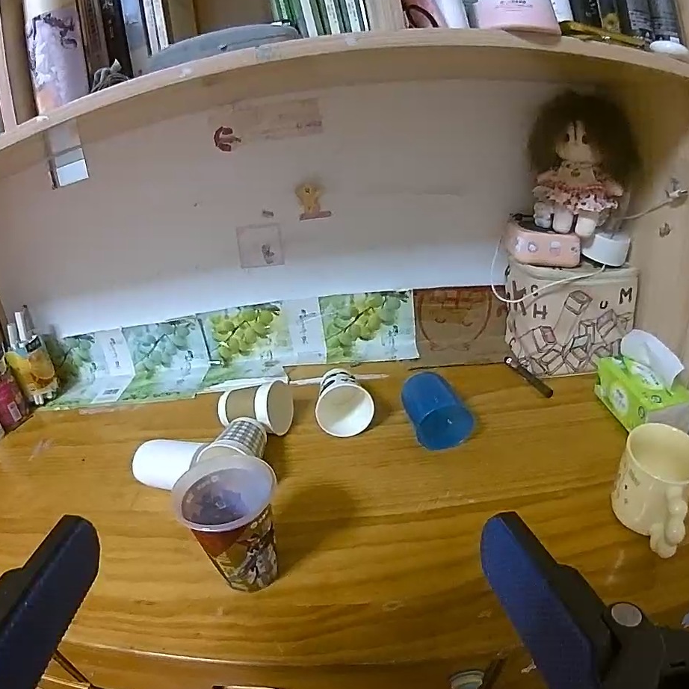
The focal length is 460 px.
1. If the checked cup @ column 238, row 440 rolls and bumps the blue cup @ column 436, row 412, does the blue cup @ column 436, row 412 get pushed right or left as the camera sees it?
Right.
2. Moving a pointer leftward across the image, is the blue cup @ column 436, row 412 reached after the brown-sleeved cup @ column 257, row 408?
No.
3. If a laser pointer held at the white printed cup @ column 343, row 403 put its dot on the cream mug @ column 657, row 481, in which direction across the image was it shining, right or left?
Right.
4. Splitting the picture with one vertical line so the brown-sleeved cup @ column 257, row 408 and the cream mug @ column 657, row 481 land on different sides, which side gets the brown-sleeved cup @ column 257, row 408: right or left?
Left.
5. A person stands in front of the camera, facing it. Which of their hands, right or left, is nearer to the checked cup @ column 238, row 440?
Right.
